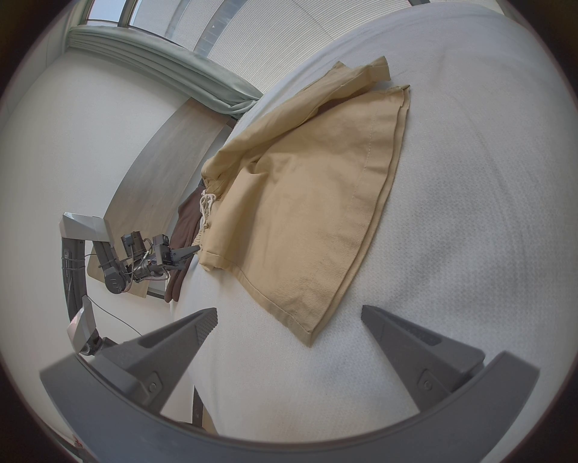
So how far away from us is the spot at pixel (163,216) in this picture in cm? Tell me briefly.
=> Somewhere near 76.6 cm.
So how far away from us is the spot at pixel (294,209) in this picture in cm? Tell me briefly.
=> Somewhere near 14.6 cm.
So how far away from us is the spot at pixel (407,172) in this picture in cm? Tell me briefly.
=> Somewhere near 7.9 cm.
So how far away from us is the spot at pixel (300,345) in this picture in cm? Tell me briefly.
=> Somewhere near 8.9 cm.
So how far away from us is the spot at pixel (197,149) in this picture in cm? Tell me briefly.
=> Somewhere near 93.3 cm.
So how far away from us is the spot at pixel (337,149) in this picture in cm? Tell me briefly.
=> Somewhere near 13.0 cm.
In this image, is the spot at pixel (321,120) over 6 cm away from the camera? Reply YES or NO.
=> YES
